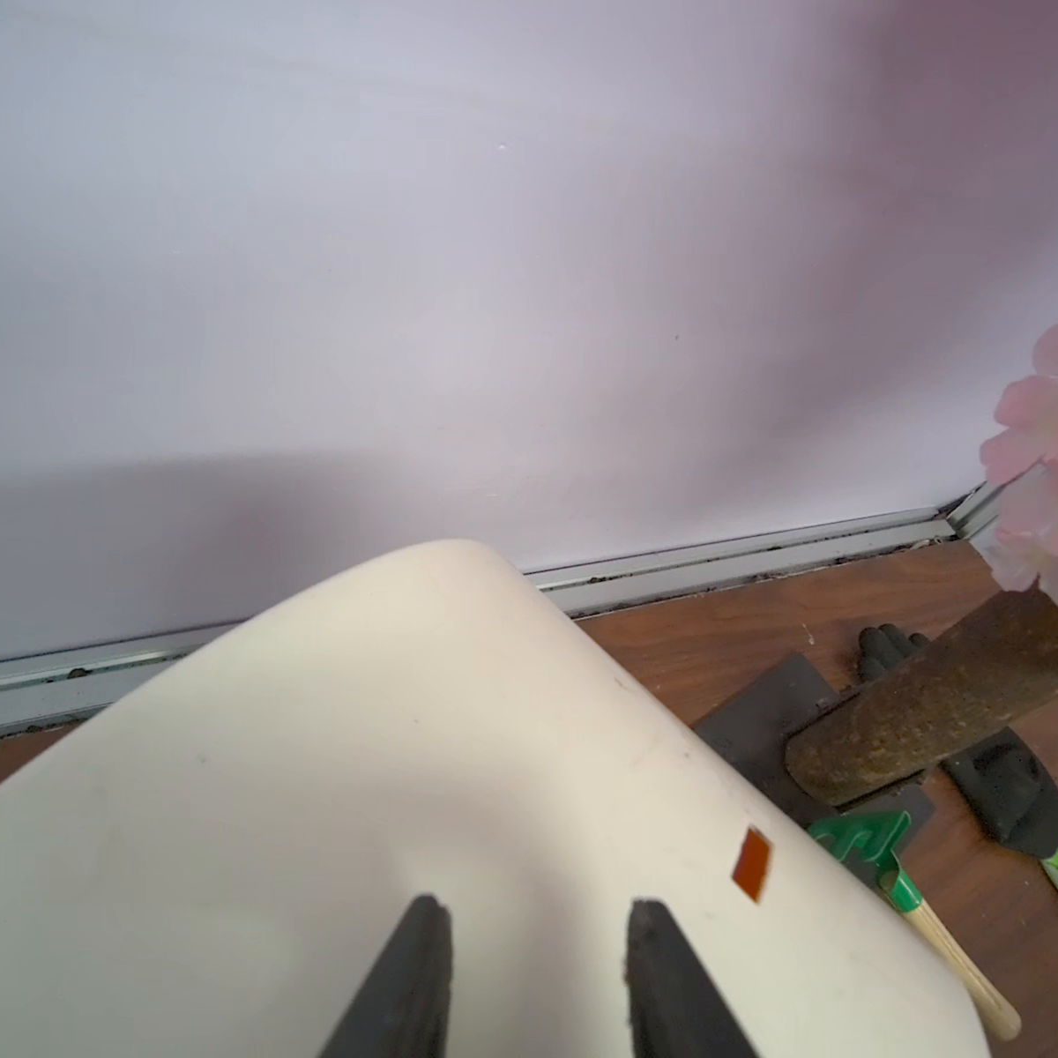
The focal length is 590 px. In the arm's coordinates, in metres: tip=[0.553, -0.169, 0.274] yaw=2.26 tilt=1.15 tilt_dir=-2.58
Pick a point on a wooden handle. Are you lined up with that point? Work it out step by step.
Wooden handle: at (1002, 1019)
Going straight down, the gripper lands at: (388, 1020)
Gap right in the picture ≈ 0.363 m
Gap up in the picture ≈ 0.004 m
Picture right, in the arm's axes = (cos(yaw), sin(yaw)) = (cos(2.26), sin(2.26)) = (-0.636, 0.772)
Picture up, in the arm's axes = (-sin(yaw), cos(yaw)) = (-0.772, -0.636)
Move = gap right × picture right + gap up × picture up = 0.363 × (-0.636, 0.772) + 0.004 × (-0.772, -0.636) = (-0.234, 0.278) m
Goal = tip + move = (0.553, -0.169) + (-0.234, 0.278) = (0.319, 0.109) m
Distance to move = √((-0.234)² + 0.278²) = 0.363 m
Lined up (within 0.02 m)? 0.363 ≥ 0.02, so no
